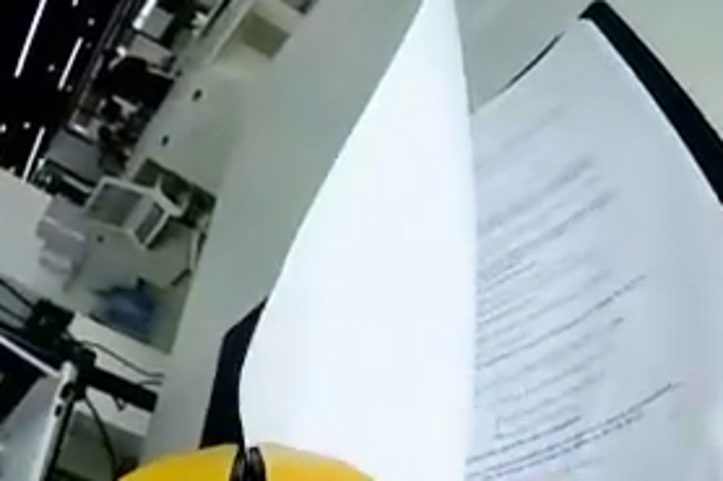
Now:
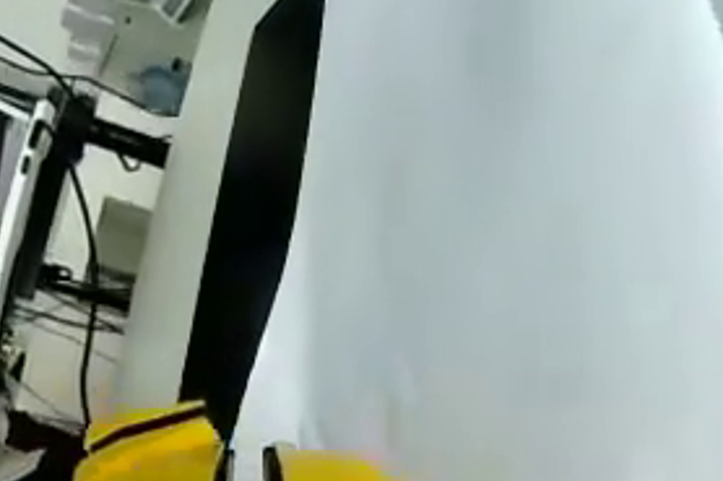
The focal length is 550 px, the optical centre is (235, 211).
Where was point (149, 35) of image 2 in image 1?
[119, 256]
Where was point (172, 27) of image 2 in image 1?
[142, 252]
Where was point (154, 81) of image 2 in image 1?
[119, 300]
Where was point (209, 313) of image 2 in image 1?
out of view
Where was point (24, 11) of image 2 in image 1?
[2, 215]
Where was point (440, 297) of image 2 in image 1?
out of view
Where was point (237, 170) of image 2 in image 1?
[216, 432]
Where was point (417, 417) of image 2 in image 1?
out of view
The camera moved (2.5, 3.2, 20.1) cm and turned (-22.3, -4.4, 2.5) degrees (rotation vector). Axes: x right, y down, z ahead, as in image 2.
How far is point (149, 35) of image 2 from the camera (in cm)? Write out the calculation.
In image 1: (119, 256)
Lens distortion: too large to triangulate
Depth ≈ 345.8 cm
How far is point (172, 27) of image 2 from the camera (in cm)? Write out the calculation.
In image 1: (142, 252)
Lens distortion: too large to triangulate
Depth ≈ 332.4 cm
